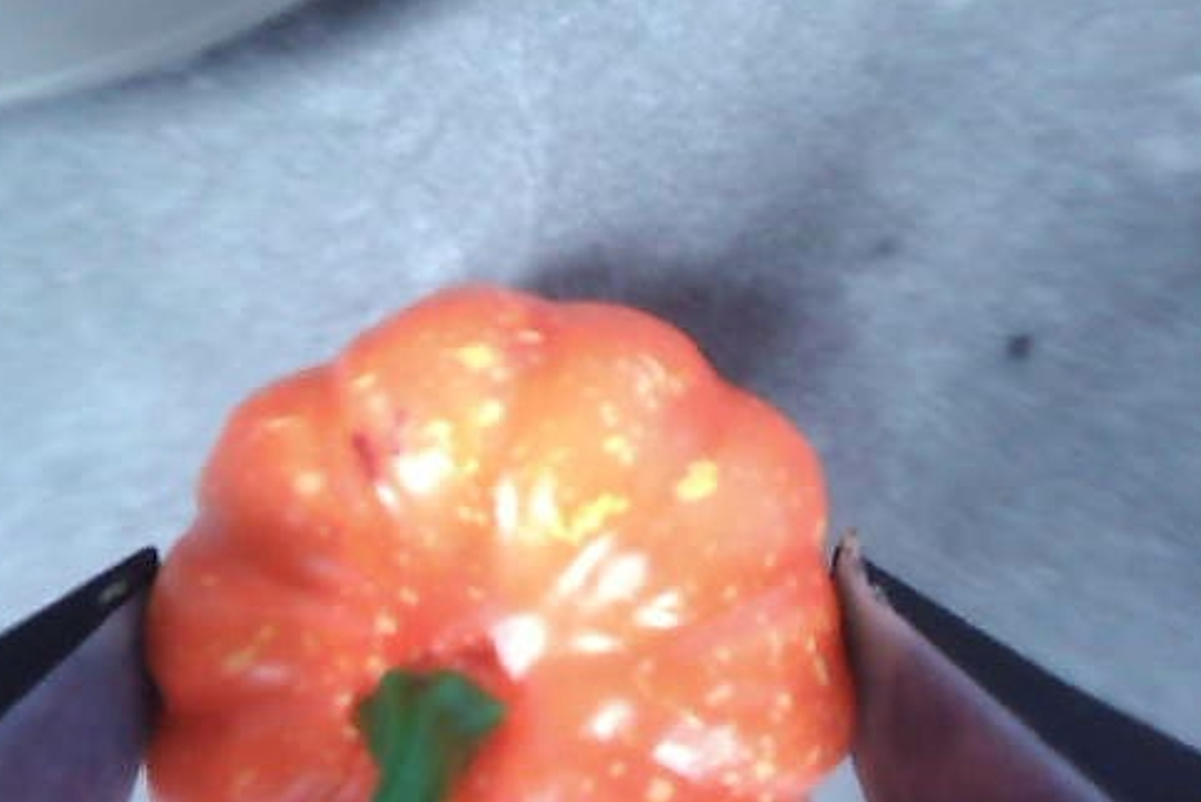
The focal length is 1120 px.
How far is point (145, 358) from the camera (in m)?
0.175
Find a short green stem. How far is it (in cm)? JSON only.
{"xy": [390, 800], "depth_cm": 9.0}
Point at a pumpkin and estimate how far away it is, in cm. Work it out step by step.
Position in the image: (502, 589)
Endpoints: (150, 624), (837, 624)
Size in the image = 837 − 150 = 687 px
Physical size ≈ 6.9 cm
Distance = focal length × physical size / size in the image = 1120 × 6.9 / 687 = 11.2 cm
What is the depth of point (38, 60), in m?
0.138
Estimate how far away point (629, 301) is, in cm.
17.1
